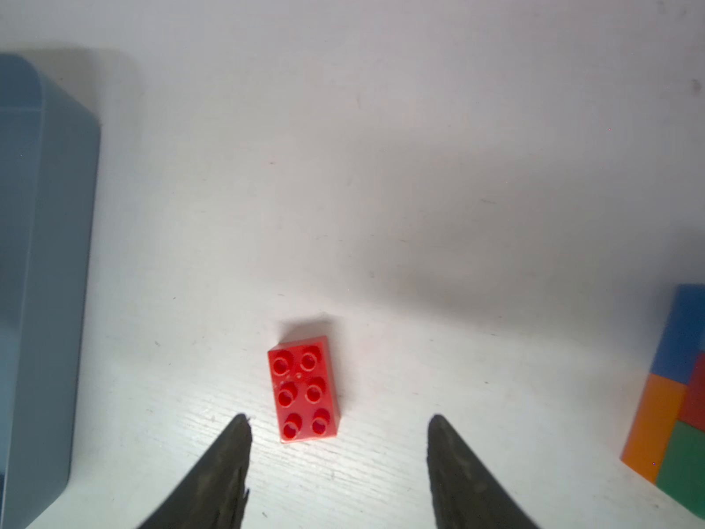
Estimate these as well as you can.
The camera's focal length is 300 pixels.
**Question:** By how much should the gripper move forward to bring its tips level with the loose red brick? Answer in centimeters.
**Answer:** 5.4 cm.

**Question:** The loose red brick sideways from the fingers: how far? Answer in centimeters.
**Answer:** 1.7 cm to the left.

